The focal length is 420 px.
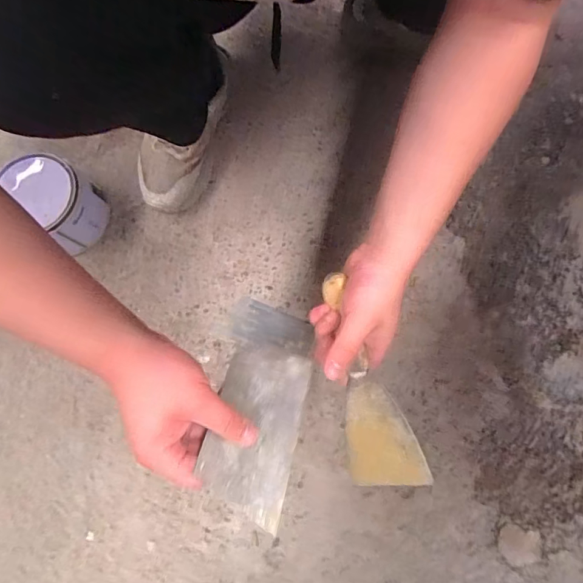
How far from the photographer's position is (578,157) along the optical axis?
2.181 feet

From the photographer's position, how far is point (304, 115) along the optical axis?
27.85 inches

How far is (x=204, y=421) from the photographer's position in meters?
0.329

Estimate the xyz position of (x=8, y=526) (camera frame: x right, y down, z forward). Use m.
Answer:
(-0.397, 0.329, 0.617)

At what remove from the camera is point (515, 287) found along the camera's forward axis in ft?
2.075

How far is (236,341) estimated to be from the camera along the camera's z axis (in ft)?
2.102

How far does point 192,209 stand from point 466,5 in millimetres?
468

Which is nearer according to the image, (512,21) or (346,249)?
(512,21)

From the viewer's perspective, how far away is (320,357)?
411 mm

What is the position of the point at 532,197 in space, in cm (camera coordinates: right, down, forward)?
(38.5, -15.0, 65.7)

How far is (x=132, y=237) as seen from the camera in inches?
26.78

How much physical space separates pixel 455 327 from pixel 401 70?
1.397 ft

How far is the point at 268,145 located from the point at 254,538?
59.0 cm

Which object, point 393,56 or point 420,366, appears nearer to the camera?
point 420,366

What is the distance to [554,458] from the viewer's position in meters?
0.583

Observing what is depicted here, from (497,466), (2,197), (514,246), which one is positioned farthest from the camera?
(514,246)

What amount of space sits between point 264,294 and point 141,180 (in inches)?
10.04

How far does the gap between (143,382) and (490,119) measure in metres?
0.366

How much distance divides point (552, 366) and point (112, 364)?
0.592 metres

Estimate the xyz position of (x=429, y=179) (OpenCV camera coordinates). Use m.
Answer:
(0.125, -0.101, 0.376)

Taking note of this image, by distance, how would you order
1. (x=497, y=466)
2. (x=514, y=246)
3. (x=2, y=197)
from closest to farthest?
(x=2, y=197) → (x=497, y=466) → (x=514, y=246)

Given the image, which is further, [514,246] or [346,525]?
[514,246]

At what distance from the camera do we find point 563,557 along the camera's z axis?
1.824 feet
